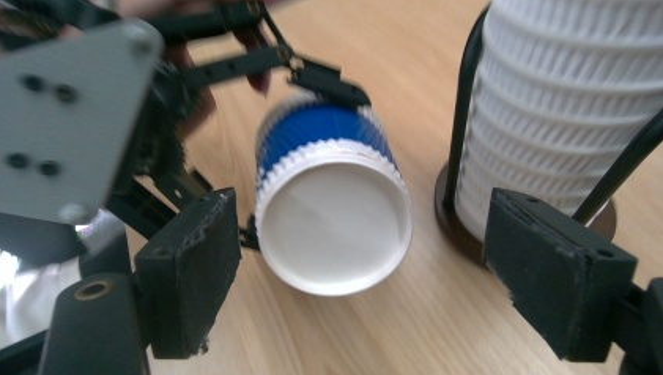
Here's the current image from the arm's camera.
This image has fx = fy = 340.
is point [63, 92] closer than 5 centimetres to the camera No
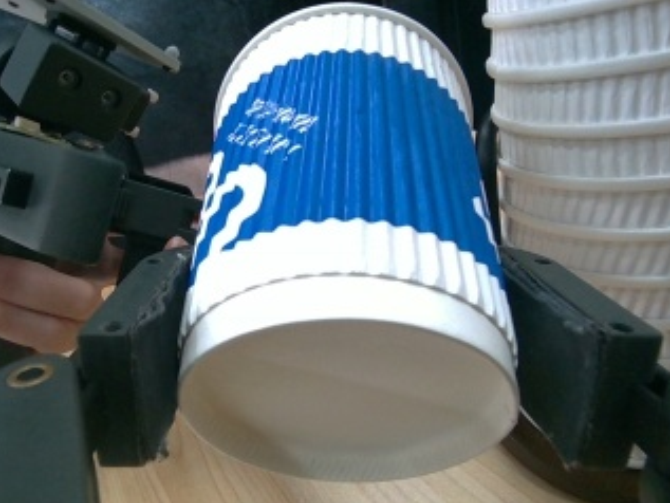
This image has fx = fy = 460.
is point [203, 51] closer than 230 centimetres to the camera Yes
